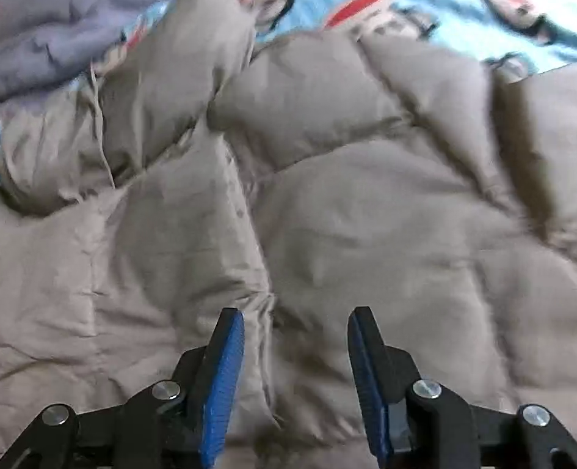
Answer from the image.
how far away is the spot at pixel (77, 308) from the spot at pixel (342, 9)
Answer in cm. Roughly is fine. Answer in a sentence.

The spot at pixel (342, 9) and the spot at pixel (77, 308) are 27 cm apart.

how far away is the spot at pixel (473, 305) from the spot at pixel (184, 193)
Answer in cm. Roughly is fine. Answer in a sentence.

The spot at pixel (184, 193) and the spot at pixel (473, 305) are 14 cm apart.

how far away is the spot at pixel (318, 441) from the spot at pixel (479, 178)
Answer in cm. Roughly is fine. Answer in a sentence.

The spot at pixel (479, 178) and the spot at pixel (318, 441) are 13 cm apart.

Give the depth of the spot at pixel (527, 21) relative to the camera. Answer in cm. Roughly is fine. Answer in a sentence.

From the look of it, the spot at pixel (527, 21) is 22 cm from the camera.

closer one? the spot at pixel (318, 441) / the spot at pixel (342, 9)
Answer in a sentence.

In this photo, of the spot at pixel (318, 441) and the spot at pixel (342, 9), the one closer to the camera is the spot at pixel (318, 441).

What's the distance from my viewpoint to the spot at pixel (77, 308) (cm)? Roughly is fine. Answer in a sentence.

From the viewpoint of this photo, the spot at pixel (77, 308) is 17 cm away.

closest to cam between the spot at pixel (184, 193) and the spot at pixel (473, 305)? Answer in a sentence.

From the camera's viewpoint, the closer of the spot at pixel (184, 193) and the spot at pixel (473, 305) is the spot at pixel (473, 305).

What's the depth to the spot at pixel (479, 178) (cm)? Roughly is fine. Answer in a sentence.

From the look of it, the spot at pixel (479, 178) is 15 cm from the camera.

